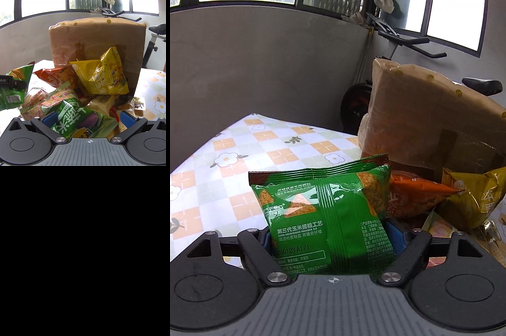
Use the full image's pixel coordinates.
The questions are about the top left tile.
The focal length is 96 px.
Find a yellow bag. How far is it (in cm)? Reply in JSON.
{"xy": [104, 75], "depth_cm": 19.2}
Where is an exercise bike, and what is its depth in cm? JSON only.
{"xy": [153, 39], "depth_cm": 67.1}
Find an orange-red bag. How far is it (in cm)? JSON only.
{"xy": [55, 78], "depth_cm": 24.2}
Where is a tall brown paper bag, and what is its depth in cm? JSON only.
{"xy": [97, 42], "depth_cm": 22.3}
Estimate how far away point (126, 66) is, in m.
0.233
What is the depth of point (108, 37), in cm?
20.5
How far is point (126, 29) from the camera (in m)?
0.179
